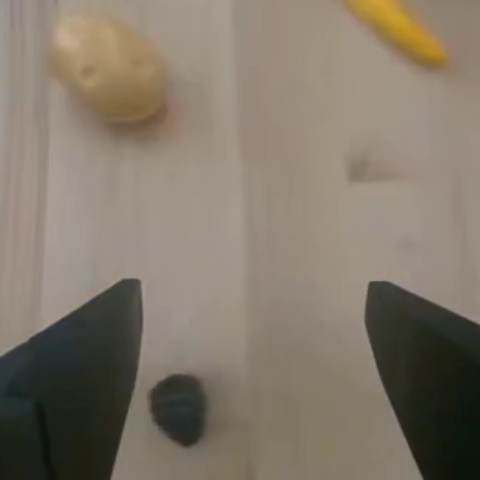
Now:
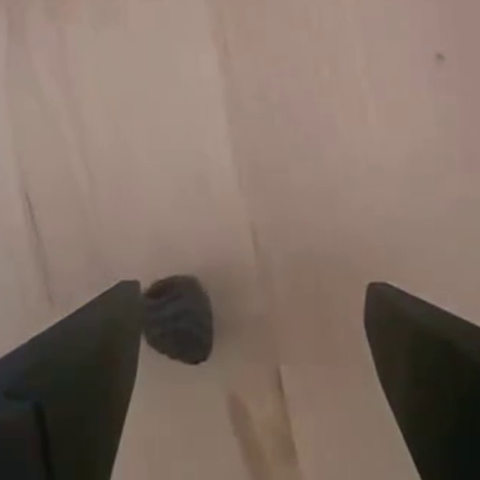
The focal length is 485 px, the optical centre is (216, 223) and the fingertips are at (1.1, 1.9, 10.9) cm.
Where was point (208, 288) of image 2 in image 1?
[206, 388]
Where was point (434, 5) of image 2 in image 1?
[408, 205]
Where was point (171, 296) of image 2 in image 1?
[176, 388]
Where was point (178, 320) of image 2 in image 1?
[179, 407]
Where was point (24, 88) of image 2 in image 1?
[108, 216]
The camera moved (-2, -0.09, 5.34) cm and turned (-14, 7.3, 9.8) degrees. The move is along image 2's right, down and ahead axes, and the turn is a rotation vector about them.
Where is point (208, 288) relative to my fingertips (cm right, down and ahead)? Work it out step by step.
Same point in image 1: (206, 388)
Lens distortion: small
With the camera's turn undone = (206, 388) rotated by (14, -7.3, -9.8) degrees = (163, 269)
Disparity in x = 163 - 208 = -45 px
Pixels from centre = 163 - 216 = -53 px
Depth = (focal length × move right - pixels from centre × move ahead) / disparity = (485 × (-2) - (-53) × 5.34) / (-45) = (-970 - (-283.02)) / (-45) = -686.98 / (-45) = 15.3 cm
Right of the camera = (x - centre x) × depth / focal length = (208 - 216) × 15.3 / 485 = -0.3 cm
Down from the camera = (y - centre y) × depth / focal length = (288 - 223) × 15.3 / 485 = 2.1 cm
Offset = (right, down, depth) - fingertips = (-0.3, 2.1, 15.3) - (1.1, 1.9, 10.9) = (-1.4, 0.2, 4.4) cm
Between the fingers? no
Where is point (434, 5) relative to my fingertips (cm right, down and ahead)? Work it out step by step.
Same point in image 1: (408, 205)
Lens distortion: small
With the camera's turn undone = (408, 205) rotated by (14, -7.3, -9.8) degrees = (331, 58)
Disparity in x = 331 - 434 = -103 px
Pixels from centre = 331 - 216 = 115 px
Depth = (focal length × move right - pixels from centre × move ahead) / disparity = (485 × (-2) - 115 × 5.34) / (-103) = (-970 - 614.1) / (-103) = -1584.1 / (-103) = 15.4 cm
Right of the camera = (x - centre x) × depth / focal length = (434 - 216) × 15.4 / 485 = 6.9 cm
Down from the camera = (y - centre y) × depth / focal length = (5 - 223) × 15.4 / 485 = -6.9 cm
Offset = (right, down, depth) - fingertips = (6.9, -6.9, 15.4) - (1.1, 1.9, 10.9) = (5.8, -8.8, 4.5) cm
Between the fingers? no
